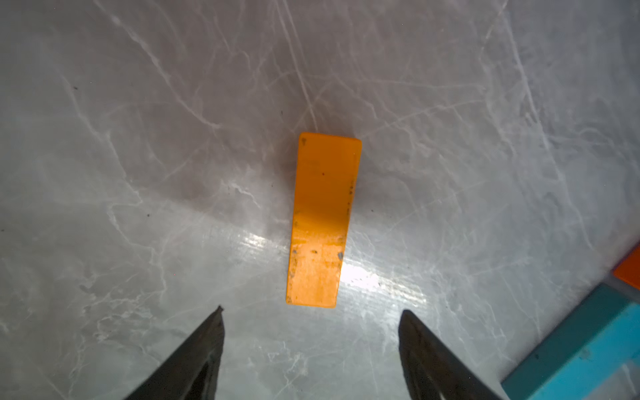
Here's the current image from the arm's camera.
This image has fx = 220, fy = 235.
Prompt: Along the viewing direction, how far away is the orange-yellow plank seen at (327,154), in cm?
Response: The depth is 10.1 cm.

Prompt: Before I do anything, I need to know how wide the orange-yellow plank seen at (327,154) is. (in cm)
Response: Roughly 2.7 cm.

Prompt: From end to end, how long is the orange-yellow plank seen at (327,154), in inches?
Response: close to 3.4 in

